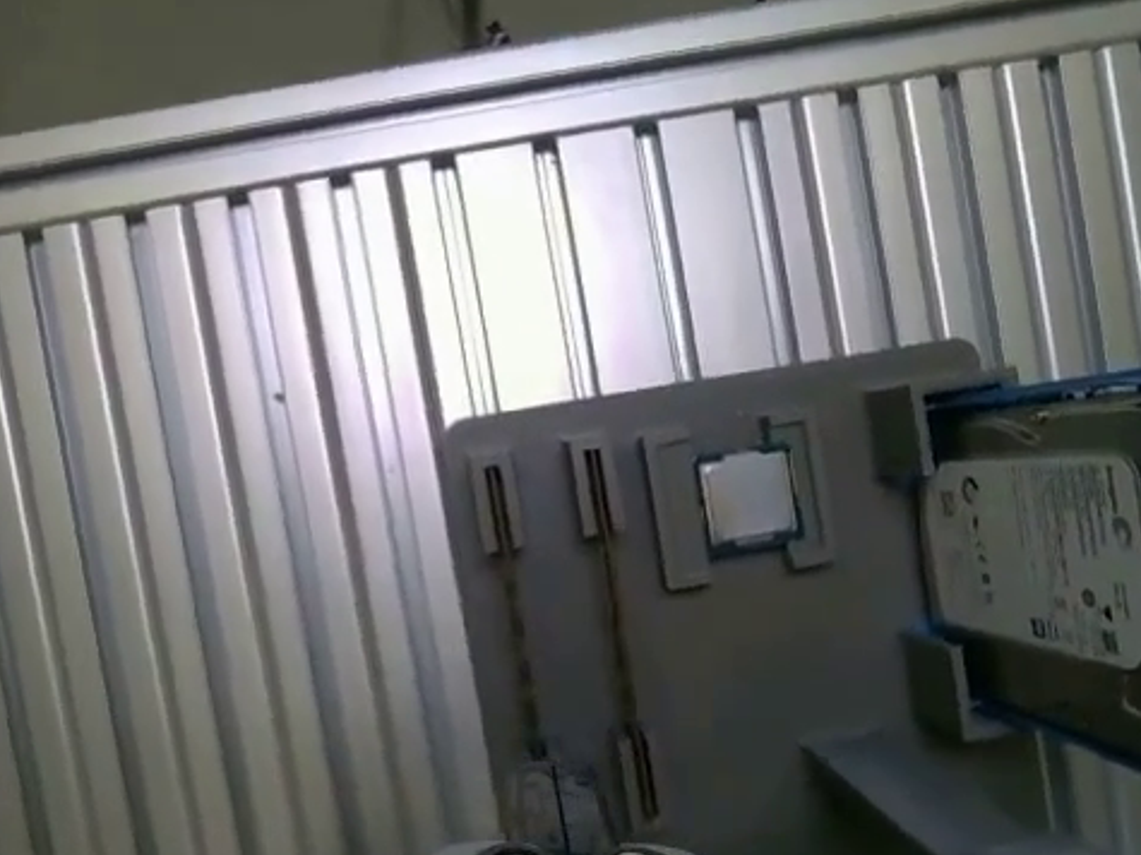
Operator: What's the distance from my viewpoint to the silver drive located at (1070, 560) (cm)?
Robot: I'd say 26.9 centimetres.
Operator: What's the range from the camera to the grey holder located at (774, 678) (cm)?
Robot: That's 35.8 centimetres.
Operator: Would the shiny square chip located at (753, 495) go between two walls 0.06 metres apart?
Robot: yes
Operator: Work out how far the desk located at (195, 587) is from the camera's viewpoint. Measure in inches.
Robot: Its depth is about 14.3 inches.
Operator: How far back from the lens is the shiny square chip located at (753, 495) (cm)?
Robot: The camera is 34.5 centimetres from the shiny square chip located at (753, 495).
